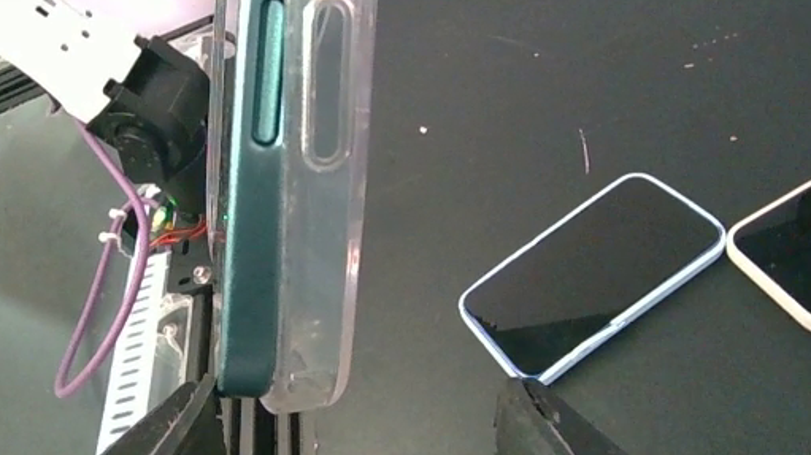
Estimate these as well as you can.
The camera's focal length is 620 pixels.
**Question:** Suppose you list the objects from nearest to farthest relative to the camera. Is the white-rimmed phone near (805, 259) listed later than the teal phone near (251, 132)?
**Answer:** Yes.

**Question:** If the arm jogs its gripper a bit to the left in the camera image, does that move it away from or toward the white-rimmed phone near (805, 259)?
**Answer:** Away from.

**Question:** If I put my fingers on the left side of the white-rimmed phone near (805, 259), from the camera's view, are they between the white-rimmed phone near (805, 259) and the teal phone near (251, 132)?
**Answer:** Yes.

